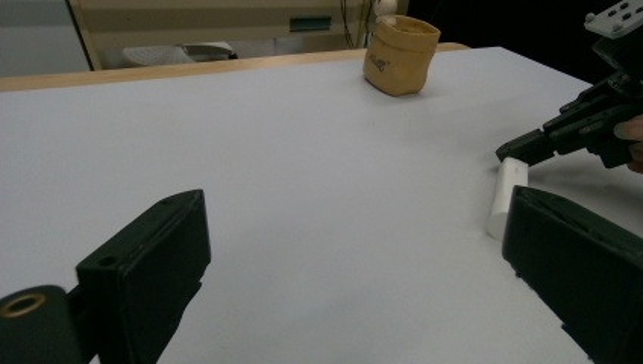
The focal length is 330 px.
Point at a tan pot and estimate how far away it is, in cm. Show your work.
Pixel: (402, 46)
Edge pixels: (368, 46), (427, 64)
Apparent span = √((427 − 368)² + (64 − 46)²) = 62 px
Physical span ≈ 7.6 cm
Depth = focal length × physical span ÷ apparent span = 330 × 7.6 ÷ 62 = 40.5 cm
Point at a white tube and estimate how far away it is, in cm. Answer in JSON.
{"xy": [511, 172], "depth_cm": 27.5}
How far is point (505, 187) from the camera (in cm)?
25.9
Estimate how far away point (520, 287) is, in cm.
20.7
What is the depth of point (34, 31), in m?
1.073
